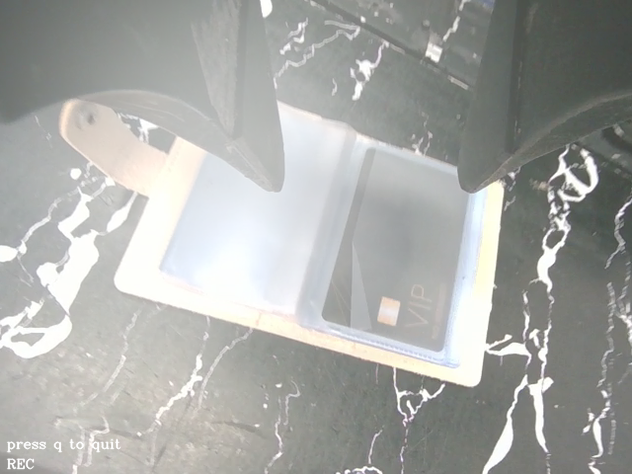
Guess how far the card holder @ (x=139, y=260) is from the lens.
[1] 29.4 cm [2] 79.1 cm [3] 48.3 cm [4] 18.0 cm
[4] 18.0 cm

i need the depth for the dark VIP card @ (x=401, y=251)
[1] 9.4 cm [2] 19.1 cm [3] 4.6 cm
[2] 19.1 cm

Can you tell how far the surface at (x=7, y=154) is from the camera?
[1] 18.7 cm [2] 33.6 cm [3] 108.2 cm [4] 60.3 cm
[1] 18.7 cm

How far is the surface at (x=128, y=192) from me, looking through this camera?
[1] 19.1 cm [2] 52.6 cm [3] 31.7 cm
[1] 19.1 cm

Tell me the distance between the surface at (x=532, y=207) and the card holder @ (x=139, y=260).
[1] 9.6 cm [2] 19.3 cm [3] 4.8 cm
[2] 19.3 cm

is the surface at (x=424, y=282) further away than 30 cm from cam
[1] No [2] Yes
[1] No

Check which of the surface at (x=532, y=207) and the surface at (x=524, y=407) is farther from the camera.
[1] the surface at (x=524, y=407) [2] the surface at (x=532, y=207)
[2] the surface at (x=532, y=207)

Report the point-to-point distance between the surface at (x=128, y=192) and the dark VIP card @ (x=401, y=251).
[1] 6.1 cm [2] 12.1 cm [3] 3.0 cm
[2] 12.1 cm

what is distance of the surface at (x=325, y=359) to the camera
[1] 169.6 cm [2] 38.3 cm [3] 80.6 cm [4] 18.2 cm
[4] 18.2 cm

